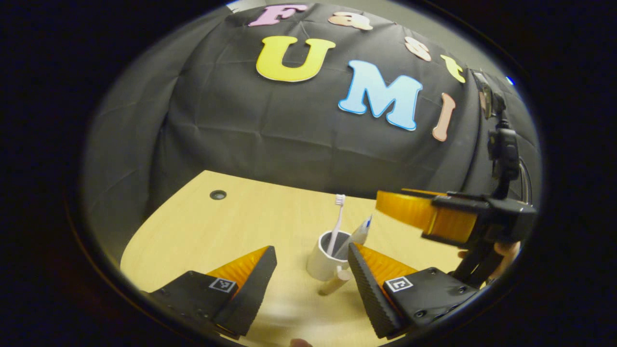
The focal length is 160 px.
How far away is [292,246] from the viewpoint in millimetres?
342

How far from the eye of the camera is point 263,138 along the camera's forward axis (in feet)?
2.172

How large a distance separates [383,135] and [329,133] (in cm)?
26.3

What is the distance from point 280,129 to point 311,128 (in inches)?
5.40

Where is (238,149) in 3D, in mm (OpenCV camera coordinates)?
(-333, -151, 680)

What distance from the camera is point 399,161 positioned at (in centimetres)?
70.1

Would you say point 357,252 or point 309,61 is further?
point 309,61

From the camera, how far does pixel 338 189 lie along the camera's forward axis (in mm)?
790

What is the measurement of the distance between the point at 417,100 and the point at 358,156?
1.583ft

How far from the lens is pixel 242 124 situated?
620 millimetres

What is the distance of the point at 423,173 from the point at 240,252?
0.968m

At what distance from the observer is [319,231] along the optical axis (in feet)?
1.360

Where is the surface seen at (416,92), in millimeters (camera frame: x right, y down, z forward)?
(560, -493, 527)

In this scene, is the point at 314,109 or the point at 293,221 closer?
the point at 293,221

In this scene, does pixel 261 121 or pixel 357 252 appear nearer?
pixel 357 252

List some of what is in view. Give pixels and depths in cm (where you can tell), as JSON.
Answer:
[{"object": "white cup", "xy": [324, 260], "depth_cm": 23.5}, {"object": "toothpaste tube", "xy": [359, 233]}, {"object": "wooden tabletop", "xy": [231, 226], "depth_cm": 35.8}, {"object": "toothbrush", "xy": [337, 219]}]

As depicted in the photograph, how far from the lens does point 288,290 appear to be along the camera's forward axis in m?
0.220

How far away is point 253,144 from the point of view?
67.3cm
